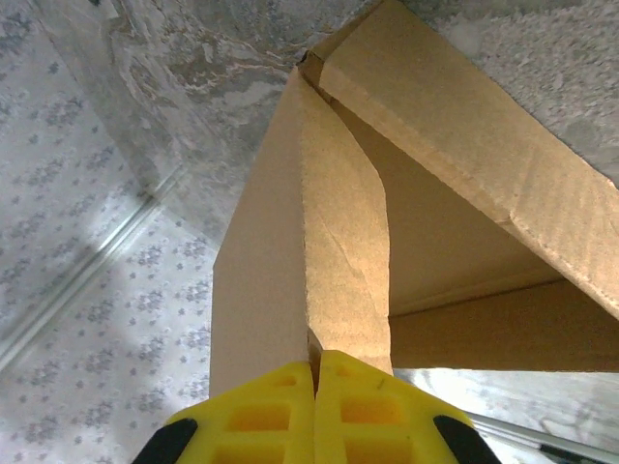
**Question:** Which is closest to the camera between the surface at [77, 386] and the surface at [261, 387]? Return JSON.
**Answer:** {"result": "surface at [261, 387]"}

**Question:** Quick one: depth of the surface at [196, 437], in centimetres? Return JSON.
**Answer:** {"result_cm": 5.8}

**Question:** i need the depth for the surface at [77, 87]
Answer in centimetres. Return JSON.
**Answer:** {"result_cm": 43.3}

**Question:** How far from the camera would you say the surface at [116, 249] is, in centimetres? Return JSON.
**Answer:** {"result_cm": 71.3}

